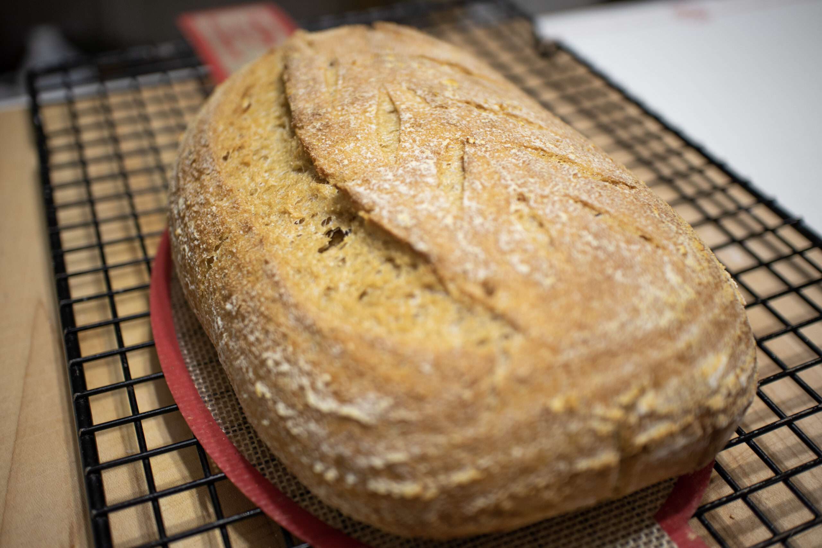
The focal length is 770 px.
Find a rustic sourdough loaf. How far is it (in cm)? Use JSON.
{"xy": [449, 291], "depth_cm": 22.8}
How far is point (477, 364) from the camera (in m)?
0.216
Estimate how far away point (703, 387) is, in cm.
22.5
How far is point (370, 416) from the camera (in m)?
0.217
